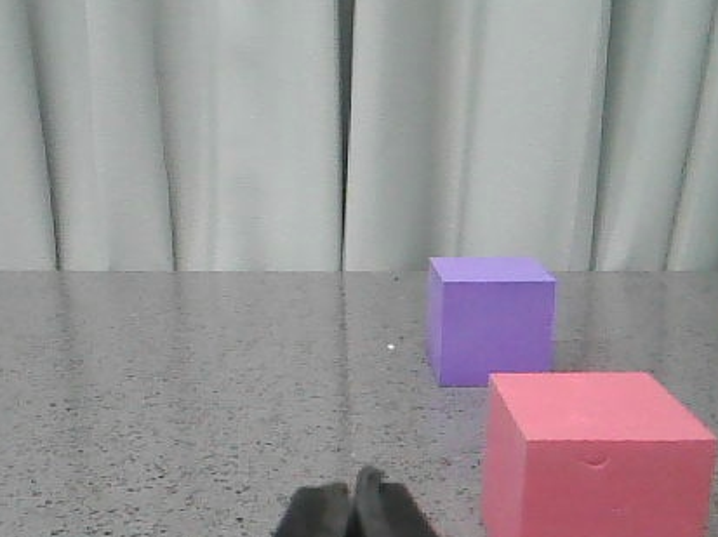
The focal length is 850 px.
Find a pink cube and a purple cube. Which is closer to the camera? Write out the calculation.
Pink cube: at (597, 464), depth ≈ 27.1 cm
Purple cube: at (492, 304), depth ≈ 45.9 cm
Comparison: 27.1 < 45.9
Closer: pink cube
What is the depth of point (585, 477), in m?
0.272
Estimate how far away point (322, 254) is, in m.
0.707
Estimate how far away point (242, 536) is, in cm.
32.7
